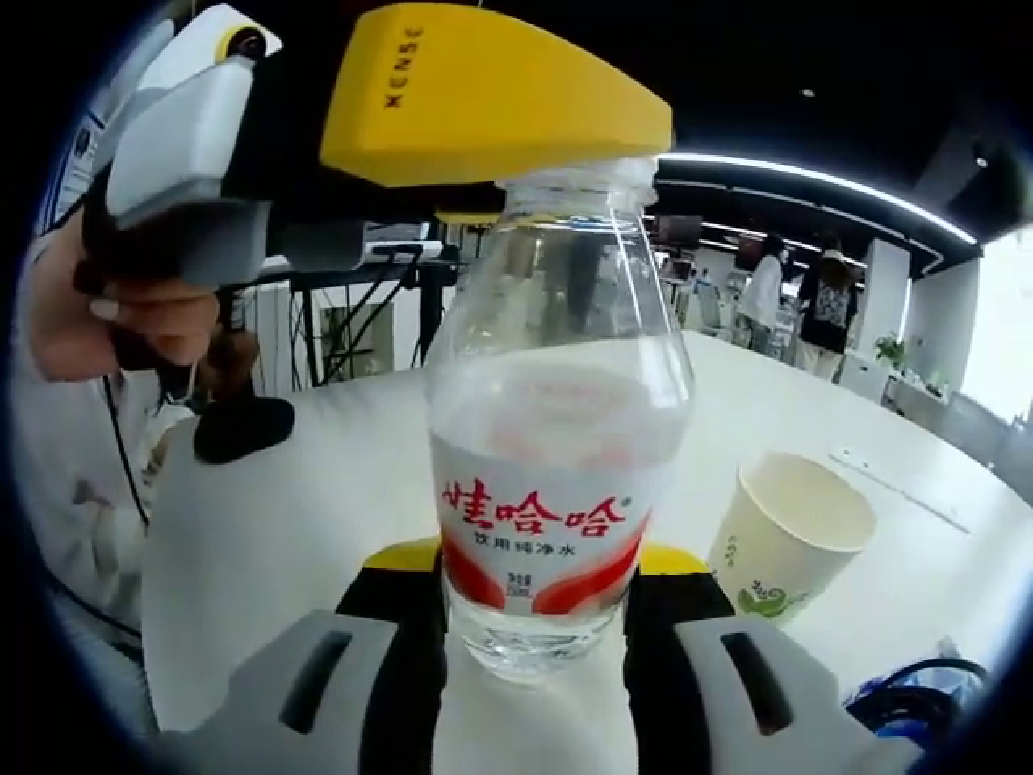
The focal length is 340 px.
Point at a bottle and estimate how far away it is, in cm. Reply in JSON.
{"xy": [560, 375], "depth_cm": 5.7}
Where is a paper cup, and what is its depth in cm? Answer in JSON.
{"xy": [798, 523], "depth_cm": 11.2}
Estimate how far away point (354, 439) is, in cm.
24.2
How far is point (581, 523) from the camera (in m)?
0.062
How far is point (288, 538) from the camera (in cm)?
14.1
